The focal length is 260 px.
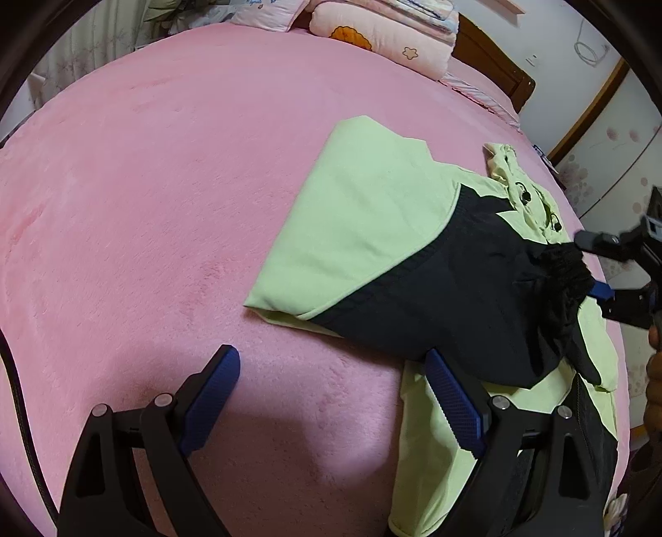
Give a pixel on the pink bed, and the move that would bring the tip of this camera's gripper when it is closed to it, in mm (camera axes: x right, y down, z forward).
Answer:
[165,206], offset (-104, -81, 2)

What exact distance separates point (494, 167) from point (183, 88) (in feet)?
1.57

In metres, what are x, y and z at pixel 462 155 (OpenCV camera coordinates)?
(0.225, -0.208, 0.347)

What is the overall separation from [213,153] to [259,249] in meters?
0.10

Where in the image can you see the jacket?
(372, 215)

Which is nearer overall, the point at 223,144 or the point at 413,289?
the point at 413,289

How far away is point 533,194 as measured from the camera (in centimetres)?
33.1

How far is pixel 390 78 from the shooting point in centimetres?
50.2

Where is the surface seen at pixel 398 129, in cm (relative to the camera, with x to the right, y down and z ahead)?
(9.9, -21.3, 30.7)

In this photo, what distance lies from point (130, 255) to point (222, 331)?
7.2 cm

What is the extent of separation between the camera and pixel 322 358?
11.9 centimetres

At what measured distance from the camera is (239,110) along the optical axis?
0.713 feet

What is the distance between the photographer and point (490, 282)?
0.561 feet

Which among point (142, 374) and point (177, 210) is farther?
point (177, 210)

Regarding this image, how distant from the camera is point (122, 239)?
0.11m

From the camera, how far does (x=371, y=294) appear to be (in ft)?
0.42

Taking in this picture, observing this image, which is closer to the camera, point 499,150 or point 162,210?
point 162,210

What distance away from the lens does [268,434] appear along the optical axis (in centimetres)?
9.5

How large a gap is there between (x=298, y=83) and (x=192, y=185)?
289mm
